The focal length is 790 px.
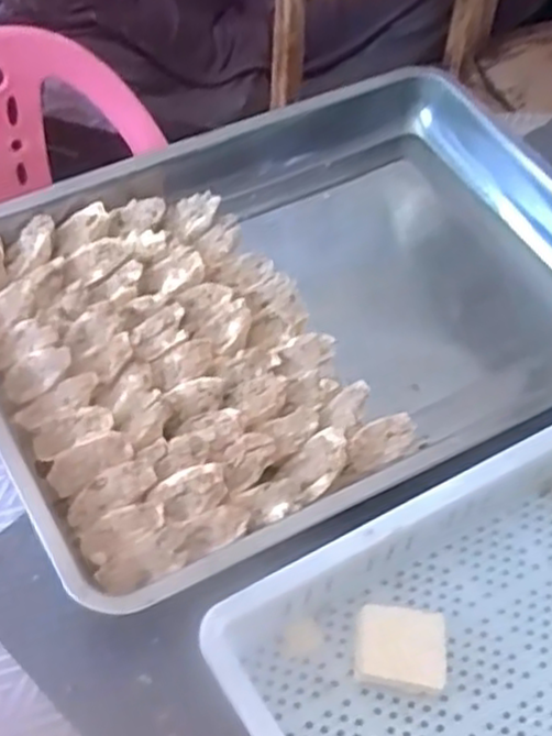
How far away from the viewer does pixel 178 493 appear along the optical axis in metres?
0.500

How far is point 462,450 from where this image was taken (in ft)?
1.730

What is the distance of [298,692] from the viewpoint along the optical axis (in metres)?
0.459

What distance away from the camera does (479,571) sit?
20.48 inches

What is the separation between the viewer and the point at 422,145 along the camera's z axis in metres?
0.779

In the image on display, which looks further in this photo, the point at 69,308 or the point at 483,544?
the point at 69,308

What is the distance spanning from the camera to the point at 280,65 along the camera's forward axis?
1.322 metres

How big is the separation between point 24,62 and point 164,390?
73.0cm

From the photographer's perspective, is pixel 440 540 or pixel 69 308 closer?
pixel 440 540

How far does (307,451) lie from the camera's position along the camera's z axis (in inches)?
20.98

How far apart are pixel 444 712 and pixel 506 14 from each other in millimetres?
1366

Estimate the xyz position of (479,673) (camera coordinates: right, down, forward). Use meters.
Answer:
(0.126, 0.190, 0.477)

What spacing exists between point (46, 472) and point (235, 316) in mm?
175

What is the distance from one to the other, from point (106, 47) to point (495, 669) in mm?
1109

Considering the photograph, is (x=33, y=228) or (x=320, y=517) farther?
(x=33, y=228)

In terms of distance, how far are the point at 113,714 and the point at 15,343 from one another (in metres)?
0.272

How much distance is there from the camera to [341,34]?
143.9 centimetres

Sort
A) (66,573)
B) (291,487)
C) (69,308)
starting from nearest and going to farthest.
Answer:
(66,573)
(291,487)
(69,308)

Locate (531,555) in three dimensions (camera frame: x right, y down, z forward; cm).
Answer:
(16.9, 12.7, 53.2)

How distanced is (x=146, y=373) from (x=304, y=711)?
0.837ft

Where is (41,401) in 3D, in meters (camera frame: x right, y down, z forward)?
(-0.165, 0.025, 0.549)

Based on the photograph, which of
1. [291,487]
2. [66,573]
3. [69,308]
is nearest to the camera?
[66,573]

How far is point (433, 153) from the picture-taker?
2.567 ft
